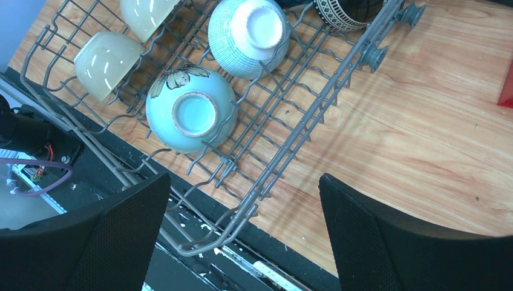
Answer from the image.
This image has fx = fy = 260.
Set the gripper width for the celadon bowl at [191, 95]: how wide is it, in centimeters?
About 10.6 centimeters.
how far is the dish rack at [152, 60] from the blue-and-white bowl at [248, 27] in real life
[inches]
I get 8.9 inches.
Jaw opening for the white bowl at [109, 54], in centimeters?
About 9.5 centimeters.
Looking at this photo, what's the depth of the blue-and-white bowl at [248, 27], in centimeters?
The blue-and-white bowl at [248, 27] sits about 29.9 centimeters away.
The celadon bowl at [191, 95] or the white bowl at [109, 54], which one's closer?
Looks like the celadon bowl.
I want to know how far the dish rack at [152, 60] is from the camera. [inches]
The camera is 17.6 inches from the dish rack at [152, 60].
